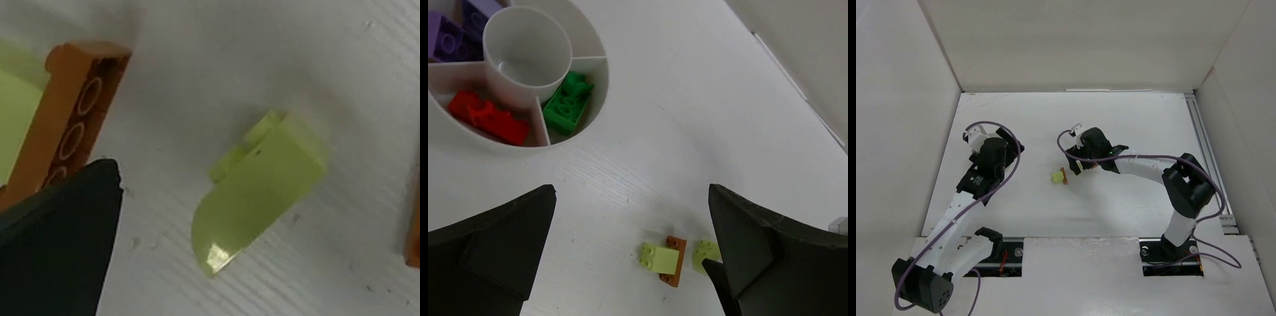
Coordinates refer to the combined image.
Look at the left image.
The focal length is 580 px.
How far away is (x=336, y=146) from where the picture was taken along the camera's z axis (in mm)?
188

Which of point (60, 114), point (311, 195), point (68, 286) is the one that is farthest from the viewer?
point (311, 195)

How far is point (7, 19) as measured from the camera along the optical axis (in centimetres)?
20.4

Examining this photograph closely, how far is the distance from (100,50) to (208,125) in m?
0.043

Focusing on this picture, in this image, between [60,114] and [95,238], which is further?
[60,114]

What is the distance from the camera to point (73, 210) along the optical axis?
0.406 feet

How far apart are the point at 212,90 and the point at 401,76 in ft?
0.205

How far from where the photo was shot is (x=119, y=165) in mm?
206

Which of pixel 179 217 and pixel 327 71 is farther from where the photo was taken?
pixel 179 217

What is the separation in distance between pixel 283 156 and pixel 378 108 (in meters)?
0.043

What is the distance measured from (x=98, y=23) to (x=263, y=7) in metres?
0.057

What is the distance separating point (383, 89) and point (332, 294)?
0.238 feet

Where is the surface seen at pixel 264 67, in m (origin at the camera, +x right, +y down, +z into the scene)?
(0.018, -0.030, 0.188)

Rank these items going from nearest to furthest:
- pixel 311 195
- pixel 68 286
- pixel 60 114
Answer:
pixel 68 286 → pixel 60 114 → pixel 311 195

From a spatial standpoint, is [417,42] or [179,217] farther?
[179,217]

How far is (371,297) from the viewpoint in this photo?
19.6 centimetres

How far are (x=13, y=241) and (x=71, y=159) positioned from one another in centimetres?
9.9

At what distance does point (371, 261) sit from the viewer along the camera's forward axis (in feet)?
0.636

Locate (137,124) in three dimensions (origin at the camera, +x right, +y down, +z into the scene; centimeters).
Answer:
(-2.4, -1.2, 20.2)

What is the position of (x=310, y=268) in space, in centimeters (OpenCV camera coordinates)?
(3.5, 3.8, 19.9)

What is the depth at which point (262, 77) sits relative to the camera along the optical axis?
0.619ft

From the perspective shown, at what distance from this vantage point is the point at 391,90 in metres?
0.180

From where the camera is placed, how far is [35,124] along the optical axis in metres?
0.175
